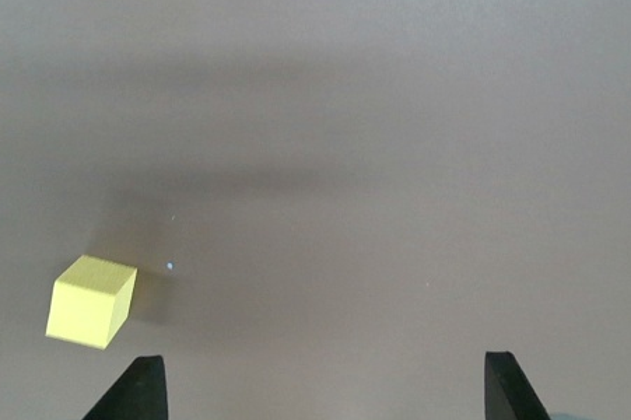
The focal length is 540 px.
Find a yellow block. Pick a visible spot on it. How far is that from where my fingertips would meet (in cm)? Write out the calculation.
Where the fingertips would meet: at (326, 363), depth ≈ 16.4 cm
Yellow block: at (93, 293), depth ≈ 52.5 cm
Forward = object depth − fingertip depth = 52.5 − 16.4 = 36.1 cm
Right of the fingertips ≈ -25.1 cm
Down from the fingertips ≈ 6.5 cm
Straight-line distance = √(forward² + right² + down²) = √(36.1² + (-25.1)² + 6.5²) = 44.4 cm
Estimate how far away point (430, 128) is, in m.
0.55
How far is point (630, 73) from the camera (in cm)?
53.6
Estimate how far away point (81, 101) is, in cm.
53.4
